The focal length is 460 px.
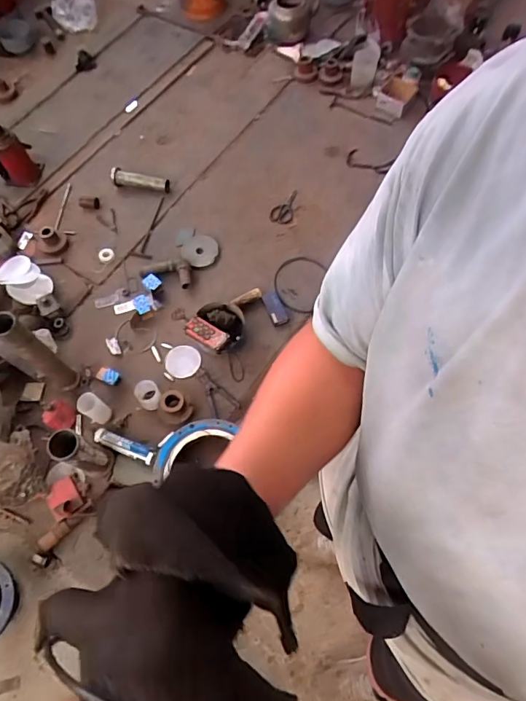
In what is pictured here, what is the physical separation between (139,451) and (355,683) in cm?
97.8

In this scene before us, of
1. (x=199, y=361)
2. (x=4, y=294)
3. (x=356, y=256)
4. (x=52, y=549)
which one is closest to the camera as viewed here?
(x=356, y=256)

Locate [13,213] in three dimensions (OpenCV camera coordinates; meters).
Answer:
(-1.377, -0.756, 2.541)

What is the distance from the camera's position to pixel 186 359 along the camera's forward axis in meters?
1.879

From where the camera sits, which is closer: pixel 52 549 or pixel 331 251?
pixel 52 549

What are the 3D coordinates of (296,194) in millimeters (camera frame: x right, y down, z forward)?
(169, -786, 2327)

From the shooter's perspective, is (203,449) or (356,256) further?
(203,449)

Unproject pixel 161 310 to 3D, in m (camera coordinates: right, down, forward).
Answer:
(-0.443, -0.172, 2.003)

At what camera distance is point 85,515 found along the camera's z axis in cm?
152.6

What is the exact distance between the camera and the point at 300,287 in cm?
203.0

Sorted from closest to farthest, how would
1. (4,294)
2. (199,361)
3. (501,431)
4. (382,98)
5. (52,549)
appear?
(501,431) < (52,549) < (199,361) < (4,294) < (382,98)

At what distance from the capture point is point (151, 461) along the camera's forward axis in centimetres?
161.9

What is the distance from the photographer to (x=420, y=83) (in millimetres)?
2383

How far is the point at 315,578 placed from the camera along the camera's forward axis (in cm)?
147.8

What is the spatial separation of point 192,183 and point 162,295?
763 millimetres

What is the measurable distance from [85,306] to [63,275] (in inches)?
9.35

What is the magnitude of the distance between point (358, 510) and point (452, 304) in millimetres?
311

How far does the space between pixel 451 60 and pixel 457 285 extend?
2.705 meters

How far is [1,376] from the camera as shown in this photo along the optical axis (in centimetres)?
186.8

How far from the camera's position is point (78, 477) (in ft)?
5.483

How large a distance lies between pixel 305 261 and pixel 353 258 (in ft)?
5.687

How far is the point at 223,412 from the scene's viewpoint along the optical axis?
5.850ft

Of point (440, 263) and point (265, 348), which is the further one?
point (265, 348)
